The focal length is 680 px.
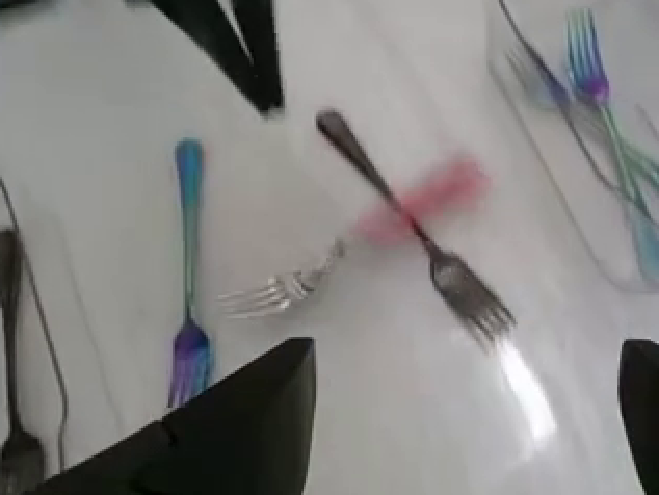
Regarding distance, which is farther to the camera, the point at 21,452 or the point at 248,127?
the point at 248,127

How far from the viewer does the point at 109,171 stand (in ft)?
1.653

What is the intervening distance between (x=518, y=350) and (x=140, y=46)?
0.372 metres

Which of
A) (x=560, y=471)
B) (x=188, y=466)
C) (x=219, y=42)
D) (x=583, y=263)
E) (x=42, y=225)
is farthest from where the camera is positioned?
(x=42, y=225)

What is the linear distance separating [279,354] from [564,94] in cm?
43.9

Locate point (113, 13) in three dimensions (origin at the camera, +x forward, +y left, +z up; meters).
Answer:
(0.567, 0.172, 0.188)

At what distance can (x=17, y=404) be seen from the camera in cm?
43.6

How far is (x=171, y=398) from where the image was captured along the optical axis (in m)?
0.421

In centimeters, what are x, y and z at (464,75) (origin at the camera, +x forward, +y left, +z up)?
(50.0, -10.2, 12.9)

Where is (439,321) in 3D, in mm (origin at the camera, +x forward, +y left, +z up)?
(419, -70, -46)

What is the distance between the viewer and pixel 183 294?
454 mm

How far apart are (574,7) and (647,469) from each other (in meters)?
0.498

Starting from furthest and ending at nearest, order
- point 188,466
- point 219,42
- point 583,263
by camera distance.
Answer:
1. point 583,263
2. point 219,42
3. point 188,466

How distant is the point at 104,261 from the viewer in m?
0.474

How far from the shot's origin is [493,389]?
39.4 centimetres

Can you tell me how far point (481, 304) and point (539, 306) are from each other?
1.44 inches

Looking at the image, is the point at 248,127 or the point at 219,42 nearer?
the point at 219,42

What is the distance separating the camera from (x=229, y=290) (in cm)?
45.1

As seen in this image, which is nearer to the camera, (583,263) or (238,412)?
(238,412)

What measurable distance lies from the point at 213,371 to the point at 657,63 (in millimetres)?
387

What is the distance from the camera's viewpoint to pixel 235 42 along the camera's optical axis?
28.7cm

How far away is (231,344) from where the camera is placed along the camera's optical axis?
1.427 feet

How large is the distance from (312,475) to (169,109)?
11.38 inches
